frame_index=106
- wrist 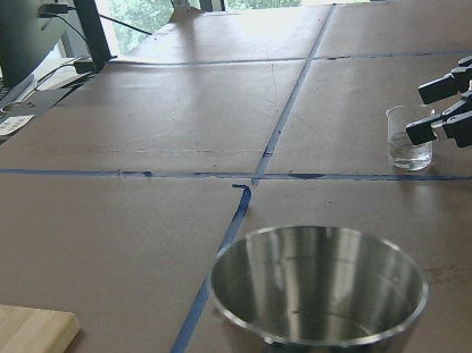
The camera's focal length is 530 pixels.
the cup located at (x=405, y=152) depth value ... 55.6 cm
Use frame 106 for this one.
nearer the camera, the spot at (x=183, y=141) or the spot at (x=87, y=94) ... the spot at (x=183, y=141)
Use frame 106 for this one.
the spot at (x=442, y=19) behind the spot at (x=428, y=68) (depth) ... 21.2 cm
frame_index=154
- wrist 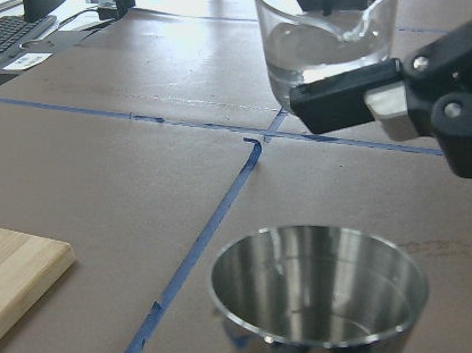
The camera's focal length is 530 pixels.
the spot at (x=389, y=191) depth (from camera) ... 47.5 cm
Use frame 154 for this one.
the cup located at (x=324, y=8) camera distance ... 17.1 cm
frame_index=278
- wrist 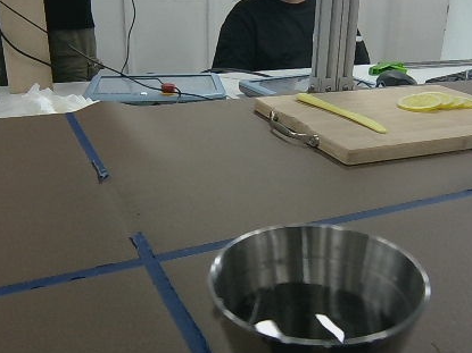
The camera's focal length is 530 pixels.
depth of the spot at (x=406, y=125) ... 61.6 cm
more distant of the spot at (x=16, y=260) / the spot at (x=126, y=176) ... the spot at (x=126, y=176)
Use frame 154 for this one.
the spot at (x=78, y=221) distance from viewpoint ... 46.8 cm
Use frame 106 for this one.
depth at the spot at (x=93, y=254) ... 51.5 cm
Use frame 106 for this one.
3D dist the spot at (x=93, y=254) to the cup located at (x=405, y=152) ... 33.4 cm
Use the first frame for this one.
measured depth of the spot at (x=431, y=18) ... 103.4 cm
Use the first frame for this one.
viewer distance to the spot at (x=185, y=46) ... 109.5 cm
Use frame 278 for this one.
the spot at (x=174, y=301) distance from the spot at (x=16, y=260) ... 11.9 cm
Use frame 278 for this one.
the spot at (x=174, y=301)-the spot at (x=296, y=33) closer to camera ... the spot at (x=174, y=301)
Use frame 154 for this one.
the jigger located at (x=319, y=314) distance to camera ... 20.4 cm
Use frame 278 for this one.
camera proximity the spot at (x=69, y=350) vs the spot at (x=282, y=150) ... the spot at (x=69, y=350)
